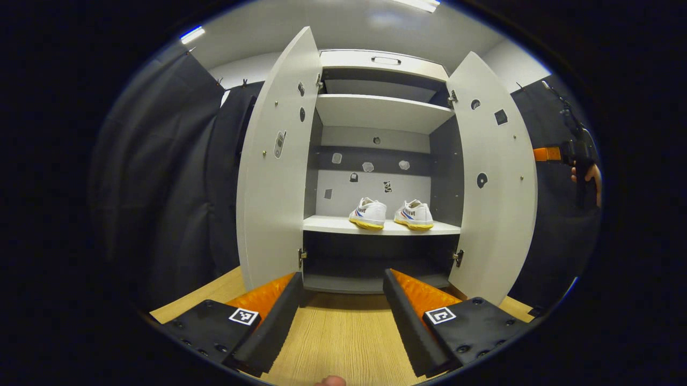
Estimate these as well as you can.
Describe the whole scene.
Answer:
A wide fisheye view shows a pale cabinet with both doors open and a pair of shoes resting on a shelf inside. Dark fabric hangs on both sides, and part of a hand is near a dark and orange device at the right. The gripper's black and orange jaws reach in from the bottom over a light wooden surface.
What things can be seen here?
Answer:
There is an open cabinet with stickers on it, a pair of shoes, dark curtains, a wooden surface, ceiling lights, a person's hand with a dark and orange device, and the gripper's two jaws.
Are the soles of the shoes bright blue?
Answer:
No, they're yellow.
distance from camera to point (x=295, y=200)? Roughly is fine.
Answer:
37 cm
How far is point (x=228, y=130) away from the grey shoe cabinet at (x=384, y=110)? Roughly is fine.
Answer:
96 cm
